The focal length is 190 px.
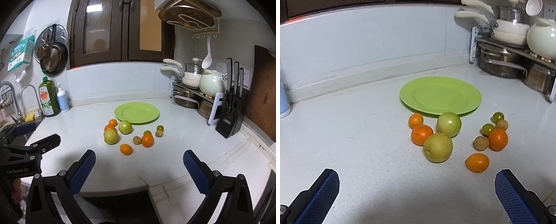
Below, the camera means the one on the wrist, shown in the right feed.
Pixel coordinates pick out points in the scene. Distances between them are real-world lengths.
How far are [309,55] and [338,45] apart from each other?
9.6 cm

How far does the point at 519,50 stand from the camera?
56.6cm

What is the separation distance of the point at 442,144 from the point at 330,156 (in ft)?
0.691

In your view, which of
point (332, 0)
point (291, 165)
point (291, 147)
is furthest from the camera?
point (332, 0)

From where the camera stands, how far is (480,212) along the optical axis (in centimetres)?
23.4

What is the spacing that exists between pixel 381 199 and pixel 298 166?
181 mm

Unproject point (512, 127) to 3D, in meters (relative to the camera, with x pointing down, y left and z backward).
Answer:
(0.036, -0.224, -0.409)

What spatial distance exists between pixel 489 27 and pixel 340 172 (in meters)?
0.828

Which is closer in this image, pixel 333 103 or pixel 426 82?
pixel 333 103

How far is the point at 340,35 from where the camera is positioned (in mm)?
505

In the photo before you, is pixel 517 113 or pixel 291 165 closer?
pixel 291 165

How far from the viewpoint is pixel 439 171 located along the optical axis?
0.305 metres

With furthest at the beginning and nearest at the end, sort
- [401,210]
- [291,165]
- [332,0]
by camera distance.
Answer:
[332,0], [291,165], [401,210]

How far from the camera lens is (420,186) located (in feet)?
0.914

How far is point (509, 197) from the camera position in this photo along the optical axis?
8.4 cm

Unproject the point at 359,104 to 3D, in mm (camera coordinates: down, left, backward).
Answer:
(-21, 158, -494)

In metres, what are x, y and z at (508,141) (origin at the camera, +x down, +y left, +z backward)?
(0.057, -0.174, -0.333)

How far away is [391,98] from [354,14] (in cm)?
28.4

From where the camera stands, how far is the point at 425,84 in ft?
1.880

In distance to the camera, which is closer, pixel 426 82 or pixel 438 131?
pixel 438 131

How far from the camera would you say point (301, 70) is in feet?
1.609

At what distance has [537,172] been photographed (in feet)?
0.945

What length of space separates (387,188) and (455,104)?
290 millimetres
